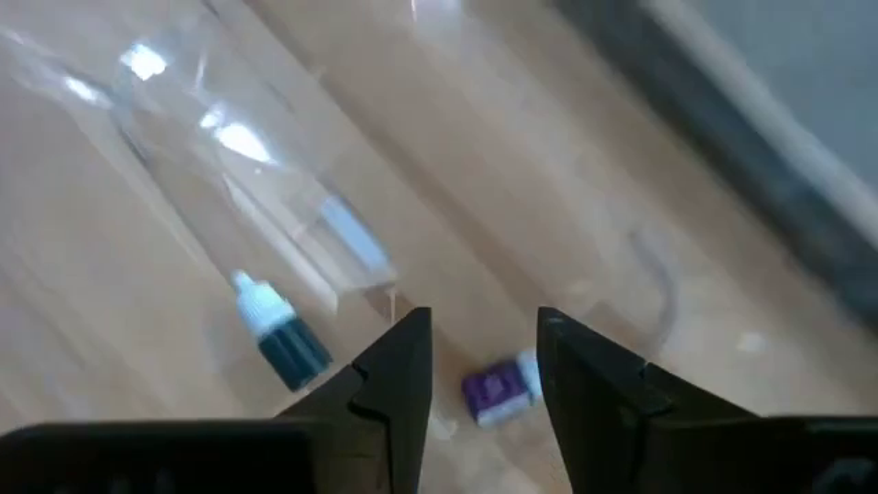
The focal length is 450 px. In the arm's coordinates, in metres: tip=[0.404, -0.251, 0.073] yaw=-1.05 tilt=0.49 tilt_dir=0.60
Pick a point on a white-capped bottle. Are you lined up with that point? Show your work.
White-capped bottle: pixel (275, 336)
Where the gripper would land: (479, 316)
Error right in the image ≈ -0.073 m
Error up in the image ≈ -0.007 m
Image right, in the arm's axes = (cos(yaw), sin(yaw)) = (cos(-1.05), sin(-1.05)) = (0.498, -0.867)
Image up, in the arm's axes = (-sin(yaw), cos(yaw)) = (0.867, 0.498)
Move = error right × image right + error up × image up = -0.073 × (0.498, -0.867) + (-0.007) × (0.867, 0.498) = (-0.042, 0.060) m
New position = tip + move = (0.404, -0.251) + (-0.042, 0.060) = (0.362, -0.191) m
Length of the move = √((-0.042)² + 0.060²) = 0.073 m
Lined up (within 0.02 m)? 0.073 ≥ 0.02, so no
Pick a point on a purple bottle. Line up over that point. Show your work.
Purple bottle: pixel (497, 389)
Where the gripper would land: (479, 316)
Error right in the image ≈ 0.007 m
Error up in the image ≈ -0.027 m
Image right, in the arm's axes = (cos(yaw), sin(yaw)) = (cos(-1.05), sin(-1.05)) = (0.498, -0.867)
Image up, in the arm's axes = (-sin(yaw), cos(yaw)) = (0.867, 0.498)
Move = error right × image right + error up × image up = 0.007 × (0.498, -0.867) + (-0.027) × (0.867, 0.498) = (-0.020, -0.020) m
New position = tip + move = (0.404, -0.251) + (-0.020, -0.020) = (0.384, -0.271) m
Length of the move = √((-0.020)² + (-0.020)²) = 0.028 m
Lined up before moving (within 0.02 m)? 0.028 ≥ 0.02, so no
